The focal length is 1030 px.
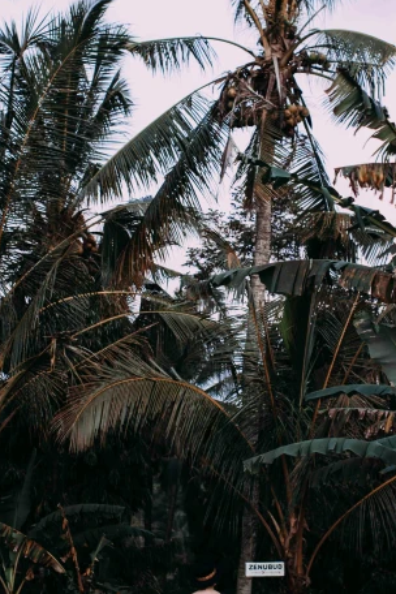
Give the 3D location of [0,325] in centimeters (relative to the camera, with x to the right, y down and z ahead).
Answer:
(-245, 34, 1289)

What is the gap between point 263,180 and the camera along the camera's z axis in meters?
7.59

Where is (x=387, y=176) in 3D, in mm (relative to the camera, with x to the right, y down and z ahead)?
(1428, -907, 7654)

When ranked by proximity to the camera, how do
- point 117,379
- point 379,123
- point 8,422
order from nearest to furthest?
point 379,123
point 117,379
point 8,422

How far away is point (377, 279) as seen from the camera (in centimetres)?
776

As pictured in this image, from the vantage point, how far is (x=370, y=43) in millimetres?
13737

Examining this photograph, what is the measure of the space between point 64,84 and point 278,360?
14.2ft

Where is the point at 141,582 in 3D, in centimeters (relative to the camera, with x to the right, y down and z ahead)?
(-95, 481, 1755)

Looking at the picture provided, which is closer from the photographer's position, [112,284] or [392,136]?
[392,136]

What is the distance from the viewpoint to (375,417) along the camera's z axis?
10.2 m

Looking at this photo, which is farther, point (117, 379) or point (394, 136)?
point (117, 379)

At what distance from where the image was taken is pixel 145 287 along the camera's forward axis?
16401mm

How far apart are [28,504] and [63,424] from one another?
316 centimetres

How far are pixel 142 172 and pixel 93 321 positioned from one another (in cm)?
221

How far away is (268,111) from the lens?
1326 centimetres

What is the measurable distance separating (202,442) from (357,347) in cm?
224

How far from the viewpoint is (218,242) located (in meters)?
17.7

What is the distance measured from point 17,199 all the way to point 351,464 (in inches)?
207

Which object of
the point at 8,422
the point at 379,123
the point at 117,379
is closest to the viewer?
the point at 379,123

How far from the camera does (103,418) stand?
11.9 m

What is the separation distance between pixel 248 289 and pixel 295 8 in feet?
13.5

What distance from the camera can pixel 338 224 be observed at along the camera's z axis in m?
12.4

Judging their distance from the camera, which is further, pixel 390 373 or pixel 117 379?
pixel 117 379
